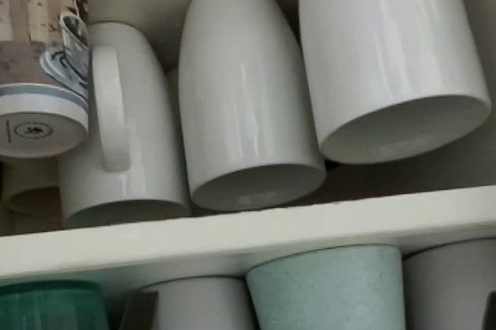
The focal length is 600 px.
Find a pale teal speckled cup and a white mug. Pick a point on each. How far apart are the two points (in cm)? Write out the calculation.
Pale teal speckled cup: pixel (327, 291), depth ≈ 30.3 cm
White mug: pixel (400, 98), depth ≈ 31.8 cm
Gap in the image plane ≈ 10.9 cm
Depth gap = 31.8 − 30.3 = 1.5 cm
Straight-line distance = √(gap in the image plane² + depth gap²) = √(10.9² + 1.5²) = 11.0 cm
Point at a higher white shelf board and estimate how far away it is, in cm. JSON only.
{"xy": [127, 256], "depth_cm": 27.5}
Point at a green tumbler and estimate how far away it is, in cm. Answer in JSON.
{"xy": [39, 319], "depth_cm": 28.9}
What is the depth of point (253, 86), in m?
0.388
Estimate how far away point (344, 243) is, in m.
0.297
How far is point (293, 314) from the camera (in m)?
0.309
